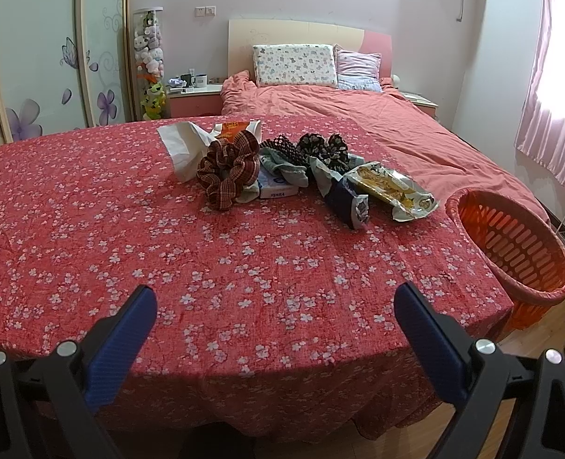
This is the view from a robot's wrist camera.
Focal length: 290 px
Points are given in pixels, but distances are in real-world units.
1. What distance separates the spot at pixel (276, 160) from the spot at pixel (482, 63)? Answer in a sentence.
From the spot at pixel (276, 160) to the spot at pixel (482, 63) it is 3191 millimetres.
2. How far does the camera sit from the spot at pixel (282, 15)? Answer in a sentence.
The spot at pixel (282, 15) sits 1868 millimetres from the camera.
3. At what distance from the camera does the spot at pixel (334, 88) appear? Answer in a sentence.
Along the camera's viewing axis, the spot at pixel (334, 88) is 2008 millimetres out.
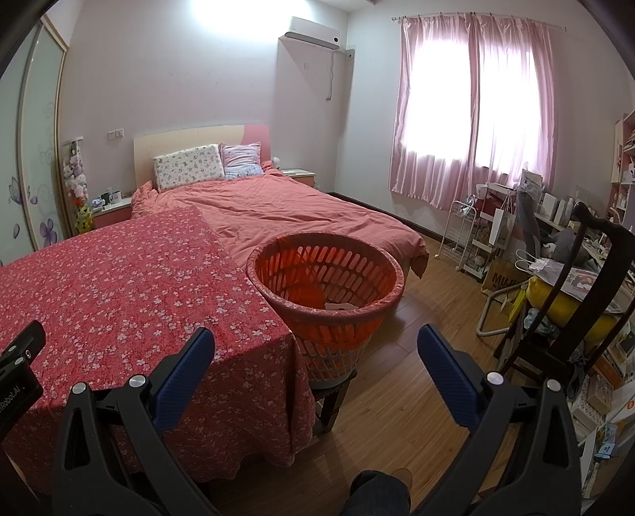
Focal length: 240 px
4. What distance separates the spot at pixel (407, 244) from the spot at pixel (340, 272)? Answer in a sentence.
From the spot at pixel (407, 244) to the spot at pixel (340, 272) it is 770 millimetres.
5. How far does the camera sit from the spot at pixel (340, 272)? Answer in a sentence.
The spot at pixel (340, 272) sits 553 millimetres from the camera.
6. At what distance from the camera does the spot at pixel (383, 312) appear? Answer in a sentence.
Along the camera's viewing axis, the spot at pixel (383, 312) is 330 millimetres out.
